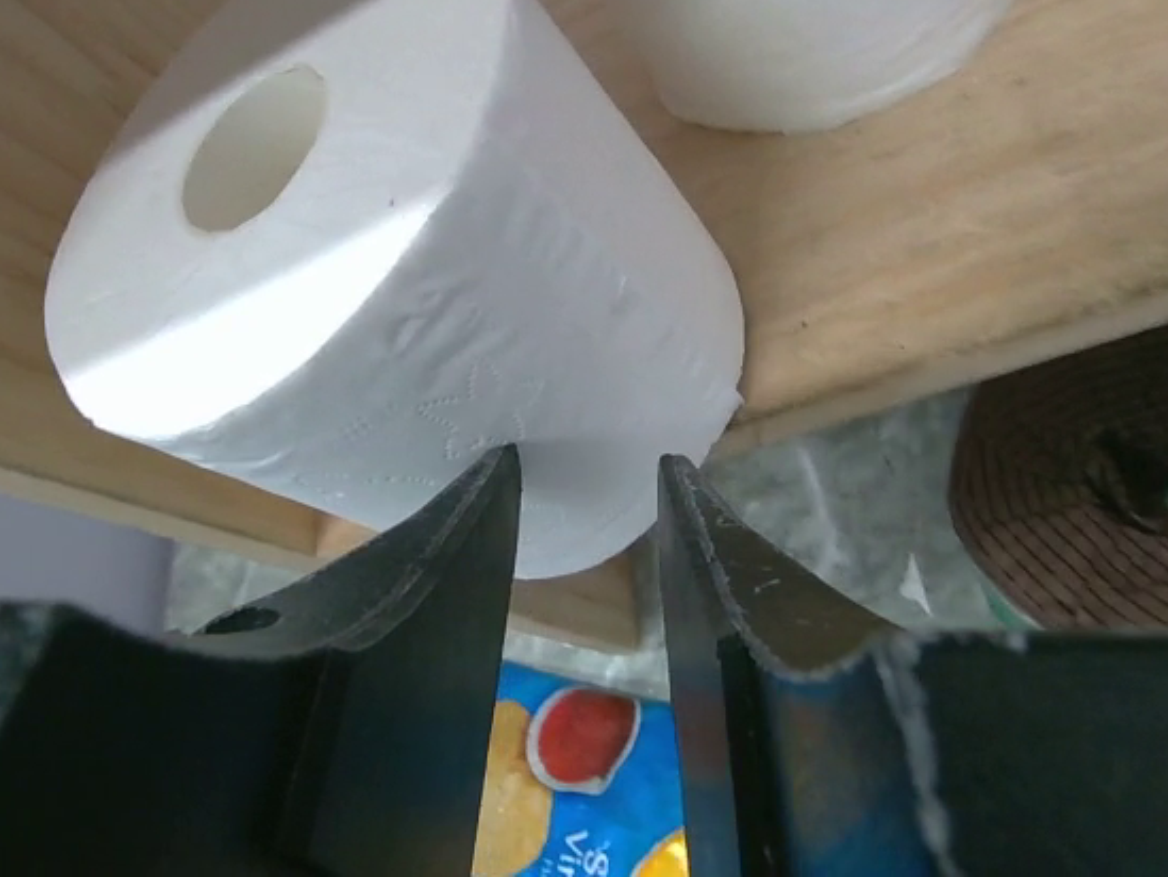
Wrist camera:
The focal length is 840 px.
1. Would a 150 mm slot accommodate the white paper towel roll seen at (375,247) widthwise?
Yes
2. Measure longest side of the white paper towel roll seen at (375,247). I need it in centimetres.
Roughly 14.1 cm.
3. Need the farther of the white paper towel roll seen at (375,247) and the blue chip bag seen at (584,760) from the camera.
The blue chip bag is further.
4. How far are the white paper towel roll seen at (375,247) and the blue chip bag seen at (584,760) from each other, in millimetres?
About 313 mm.
